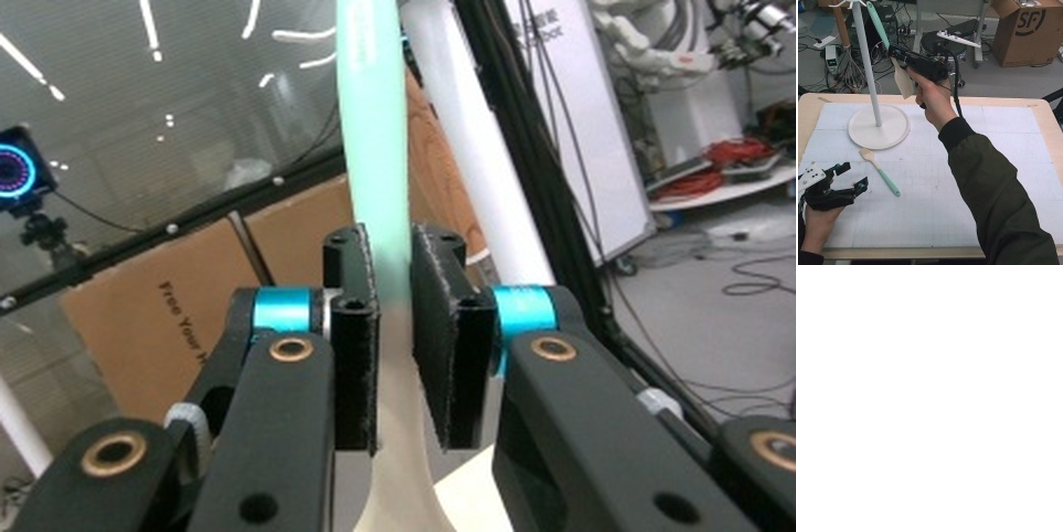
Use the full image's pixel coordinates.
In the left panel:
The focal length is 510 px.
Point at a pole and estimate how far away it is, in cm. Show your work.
Position in the image: (478, 146)
Opposite edges: (453, 151), (500, 134)
Span in the image = √((500 - 453)² + (151 - 134)²) = 50 px
True span ≈ 1.9 cm
Depth = focal length · true span / span in the image = 510 · 1.9 / 50 = 19.4 cm
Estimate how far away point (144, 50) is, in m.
2.415
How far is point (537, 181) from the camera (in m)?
1.266
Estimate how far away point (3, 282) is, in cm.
230.8
